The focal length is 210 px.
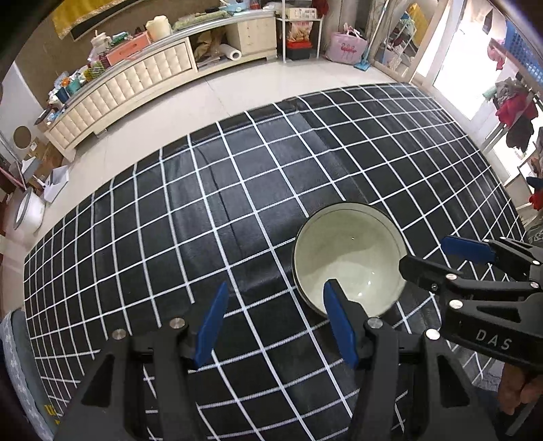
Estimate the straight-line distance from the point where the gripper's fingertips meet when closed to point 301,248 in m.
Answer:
0.049

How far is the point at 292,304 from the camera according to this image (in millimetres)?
197

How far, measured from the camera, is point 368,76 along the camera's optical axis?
3.598 ft

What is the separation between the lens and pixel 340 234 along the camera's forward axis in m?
0.197

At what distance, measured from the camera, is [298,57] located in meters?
1.124

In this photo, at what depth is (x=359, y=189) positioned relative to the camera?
0.243m

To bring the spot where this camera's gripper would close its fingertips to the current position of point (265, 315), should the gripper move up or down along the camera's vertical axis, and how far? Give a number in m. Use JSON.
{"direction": "down", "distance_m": 0.052}

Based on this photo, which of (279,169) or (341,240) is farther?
(279,169)

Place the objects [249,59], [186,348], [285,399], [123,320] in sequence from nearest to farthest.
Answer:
[186,348] < [285,399] < [123,320] < [249,59]

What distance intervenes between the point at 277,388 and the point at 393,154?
0.343 m

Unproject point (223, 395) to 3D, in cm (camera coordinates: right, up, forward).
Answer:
(-5.4, -17.5, 16.0)

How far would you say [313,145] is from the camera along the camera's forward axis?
270 mm

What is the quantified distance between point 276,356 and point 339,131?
1.009 ft

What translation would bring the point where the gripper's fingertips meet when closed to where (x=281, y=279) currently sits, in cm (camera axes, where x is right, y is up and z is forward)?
(0.7, -1.7, 7.6)

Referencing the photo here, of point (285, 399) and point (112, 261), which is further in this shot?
point (112, 261)

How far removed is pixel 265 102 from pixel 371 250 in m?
1.022

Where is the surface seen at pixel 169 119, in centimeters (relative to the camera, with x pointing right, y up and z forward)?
(-58.7, 60.5, 93.2)

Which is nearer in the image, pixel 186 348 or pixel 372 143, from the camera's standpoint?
pixel 186 348

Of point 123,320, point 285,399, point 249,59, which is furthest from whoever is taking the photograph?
point 249,59

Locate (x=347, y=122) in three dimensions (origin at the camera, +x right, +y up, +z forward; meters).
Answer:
(0.116, 0.169, 0.289)

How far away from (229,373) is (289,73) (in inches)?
57.91

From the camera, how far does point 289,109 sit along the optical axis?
0.986 feet

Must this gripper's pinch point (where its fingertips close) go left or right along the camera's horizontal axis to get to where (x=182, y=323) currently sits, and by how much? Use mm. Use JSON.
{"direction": "left", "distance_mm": 38}

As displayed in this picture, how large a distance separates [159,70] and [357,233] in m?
1.406

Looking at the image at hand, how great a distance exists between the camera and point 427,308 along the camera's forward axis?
0.185 meters

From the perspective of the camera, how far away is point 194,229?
0.229 m

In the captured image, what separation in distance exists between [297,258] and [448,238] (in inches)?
5.59
